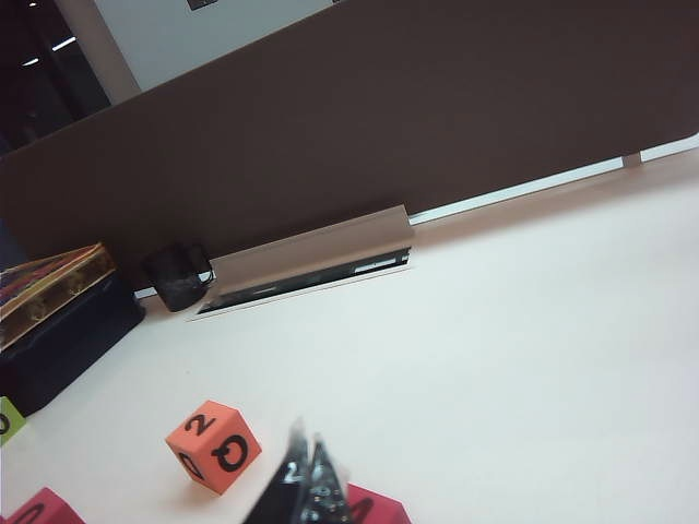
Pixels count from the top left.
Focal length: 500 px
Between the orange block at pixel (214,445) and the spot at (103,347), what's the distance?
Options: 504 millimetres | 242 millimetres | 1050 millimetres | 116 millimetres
504 millimetres
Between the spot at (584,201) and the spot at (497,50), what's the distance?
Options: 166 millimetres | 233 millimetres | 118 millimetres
233 millimetres
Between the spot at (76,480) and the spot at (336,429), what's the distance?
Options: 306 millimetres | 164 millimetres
306 millimetres
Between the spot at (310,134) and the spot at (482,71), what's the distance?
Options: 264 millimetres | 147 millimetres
264 millimetres
